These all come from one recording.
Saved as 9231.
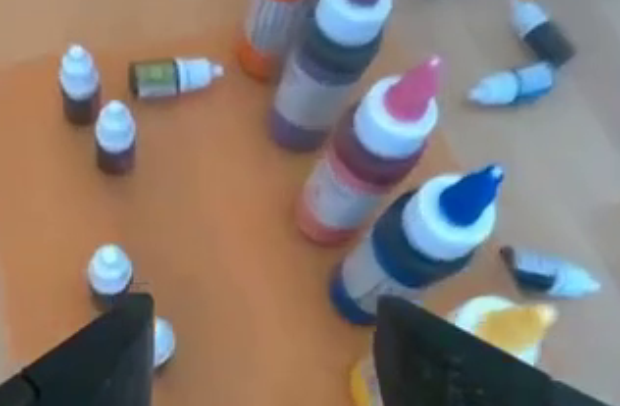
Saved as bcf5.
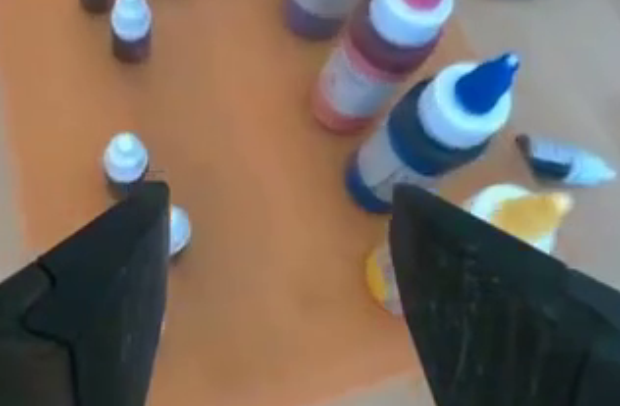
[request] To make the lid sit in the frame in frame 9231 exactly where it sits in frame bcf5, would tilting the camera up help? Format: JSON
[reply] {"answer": "no"}
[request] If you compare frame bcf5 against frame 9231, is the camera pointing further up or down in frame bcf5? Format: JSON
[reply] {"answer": "down"}
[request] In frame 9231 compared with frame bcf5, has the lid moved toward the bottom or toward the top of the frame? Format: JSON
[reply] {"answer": "toward the bottom"}
